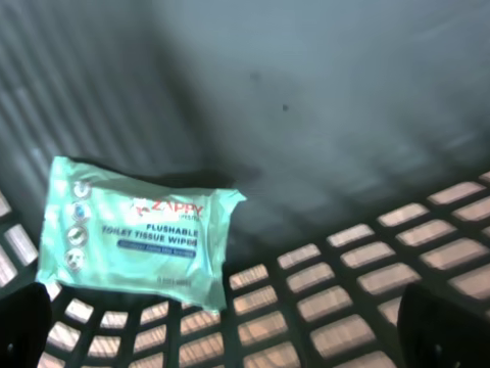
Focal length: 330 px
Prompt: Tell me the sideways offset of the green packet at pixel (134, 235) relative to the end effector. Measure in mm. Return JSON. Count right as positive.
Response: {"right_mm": -53}

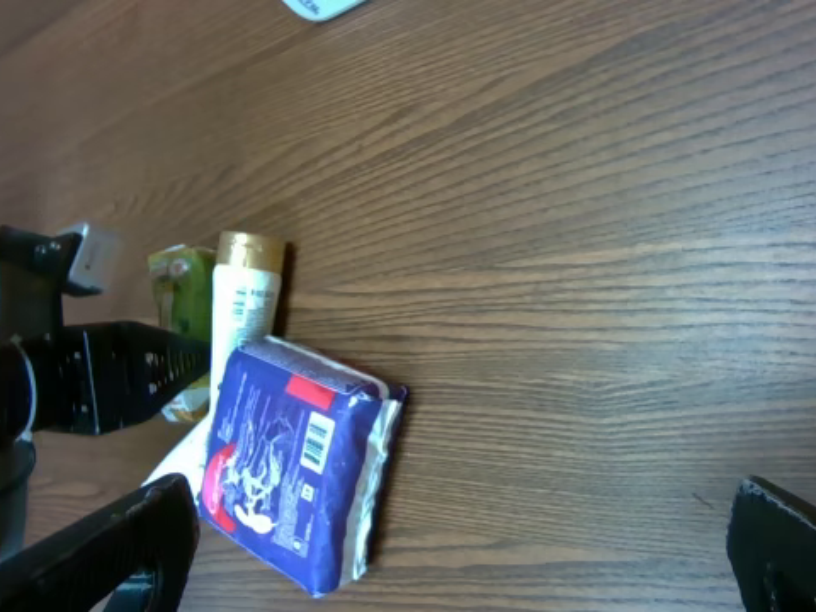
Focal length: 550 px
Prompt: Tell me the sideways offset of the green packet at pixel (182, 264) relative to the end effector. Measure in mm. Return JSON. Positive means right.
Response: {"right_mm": -217}

